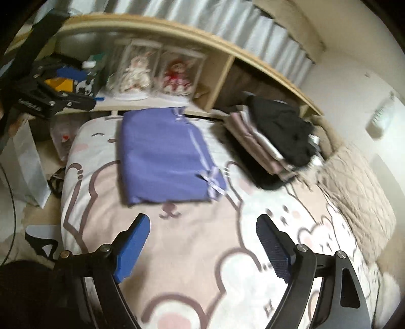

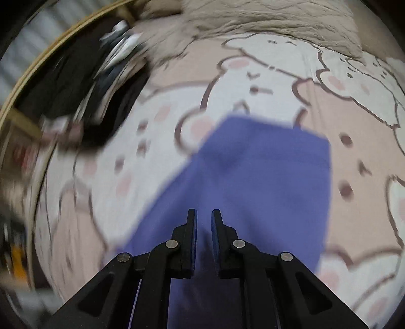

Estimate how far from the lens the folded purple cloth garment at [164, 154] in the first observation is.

29 cm.

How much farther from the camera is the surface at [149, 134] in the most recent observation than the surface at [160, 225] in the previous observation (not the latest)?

4 cm.

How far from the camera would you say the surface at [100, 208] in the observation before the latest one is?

20 cm.

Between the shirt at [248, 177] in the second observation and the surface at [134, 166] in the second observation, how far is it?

18 cm.

